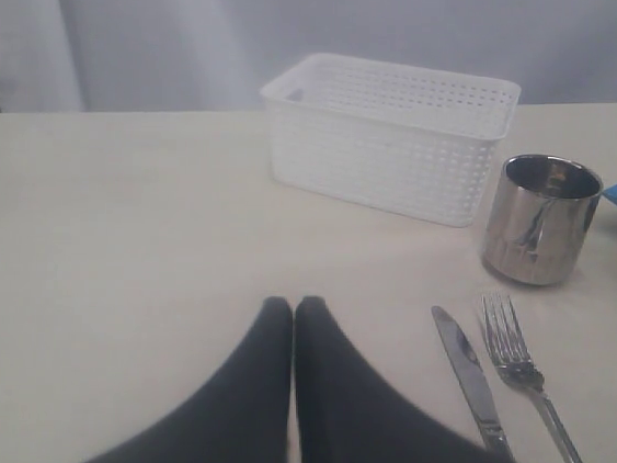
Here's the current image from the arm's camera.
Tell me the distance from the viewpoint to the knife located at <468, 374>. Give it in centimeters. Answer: Around 34.6 cm.
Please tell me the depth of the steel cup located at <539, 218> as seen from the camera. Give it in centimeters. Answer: The depth is 38.0 cm.
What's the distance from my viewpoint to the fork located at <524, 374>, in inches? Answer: The depth is 13.7 in.
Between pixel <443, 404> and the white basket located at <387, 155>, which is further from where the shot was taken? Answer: The white basket located at <387, 155> is farther.
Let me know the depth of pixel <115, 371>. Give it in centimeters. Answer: About 34.5 cm.
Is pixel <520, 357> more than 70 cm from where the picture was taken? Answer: No.
